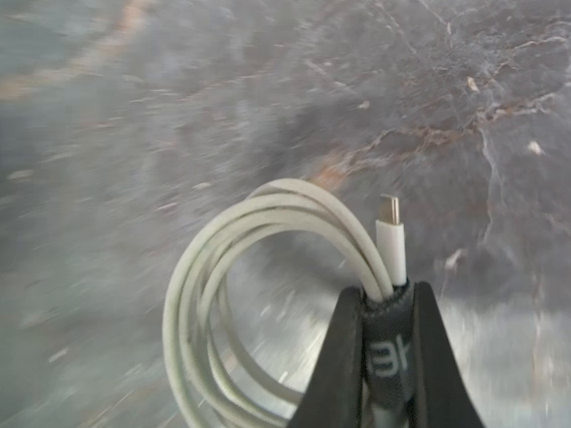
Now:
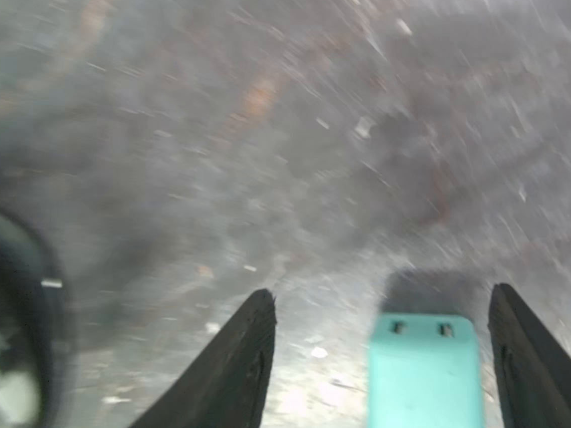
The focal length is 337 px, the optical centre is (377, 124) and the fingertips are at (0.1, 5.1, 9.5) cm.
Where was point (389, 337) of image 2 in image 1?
out of view
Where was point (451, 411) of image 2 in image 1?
out of view
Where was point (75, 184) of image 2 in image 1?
[88, 211]
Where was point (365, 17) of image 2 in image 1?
[484, 116]
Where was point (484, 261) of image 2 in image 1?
out of view
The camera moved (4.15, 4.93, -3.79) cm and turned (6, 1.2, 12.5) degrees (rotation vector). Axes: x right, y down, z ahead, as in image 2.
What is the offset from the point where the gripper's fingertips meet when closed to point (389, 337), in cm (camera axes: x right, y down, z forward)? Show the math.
Match in image 1: out of view, so can't triangulate
Depth: about 12.4 cm
Right of the camera: about 0.4 cm
Down from the camera: about 7.3 cm
Offset = (right, down, depth) - fingertips = (0.4, 7.3, 12.4) - (0.1, 5.1, 9.5) = (0.3, 2.2, 2.9) cm
Would the fingertips close on that exact spot? no
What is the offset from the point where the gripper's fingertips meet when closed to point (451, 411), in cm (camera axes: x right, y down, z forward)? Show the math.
Match in image 1: out of view, so can't triangulate
Depth: about 11.5 cm
Right of the camera: about 2.5 cm
Down from the camera: about 9.2 cm
Offset = (right, down, depth) - fingertips = (2.5, 9.2, 11.5) - (0.1, 5.1, 9.5) = (2.4, 4.1, 2.0) cm
Would the fingertips close on that exact spot? no
